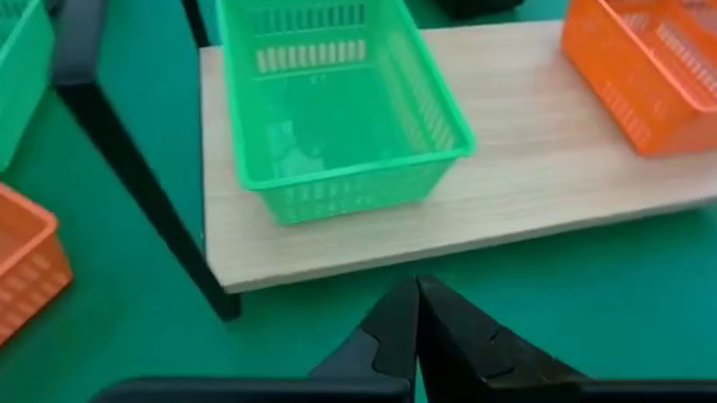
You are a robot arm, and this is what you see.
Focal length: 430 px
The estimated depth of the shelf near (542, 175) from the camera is 28 cm.
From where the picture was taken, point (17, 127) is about 31 cm away.
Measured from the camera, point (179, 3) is 43 cm away.
